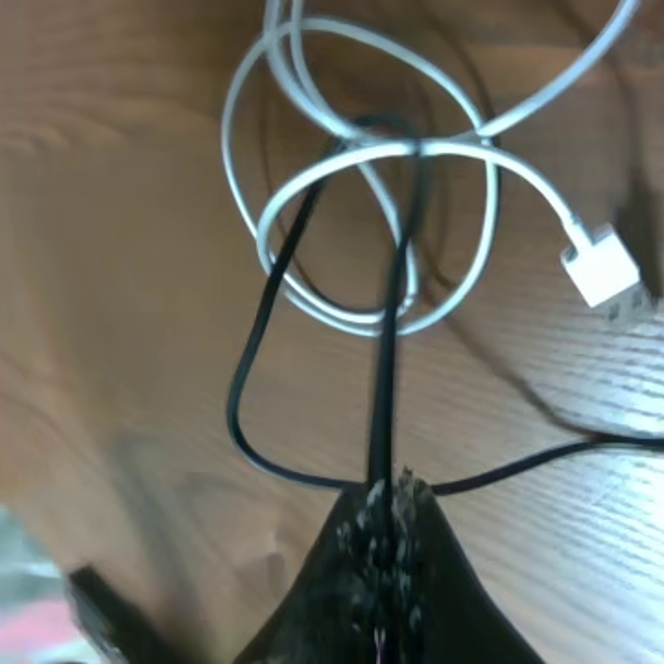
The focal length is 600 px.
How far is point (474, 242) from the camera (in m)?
0.180
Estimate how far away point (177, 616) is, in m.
0.434
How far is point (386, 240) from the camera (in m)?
0.204
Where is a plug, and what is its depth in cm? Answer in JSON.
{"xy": [604, 268], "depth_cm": 14.8}
